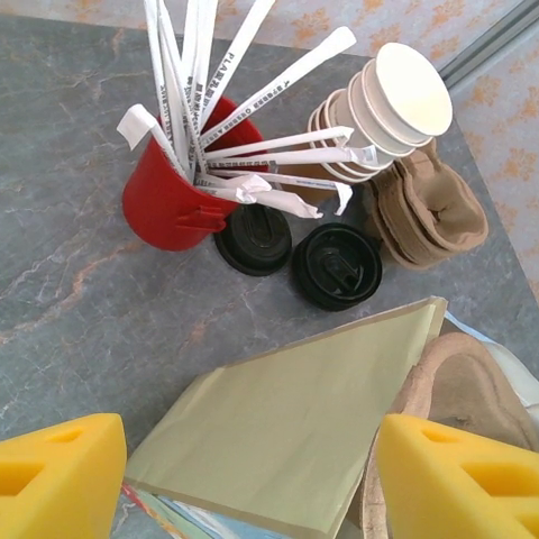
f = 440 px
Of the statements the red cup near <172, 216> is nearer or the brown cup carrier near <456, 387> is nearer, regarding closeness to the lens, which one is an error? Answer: the red cup is nearer
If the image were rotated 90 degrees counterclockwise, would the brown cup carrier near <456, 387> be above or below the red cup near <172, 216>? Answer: above
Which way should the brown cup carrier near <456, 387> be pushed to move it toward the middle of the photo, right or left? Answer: left
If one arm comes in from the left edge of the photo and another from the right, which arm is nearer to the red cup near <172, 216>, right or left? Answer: left
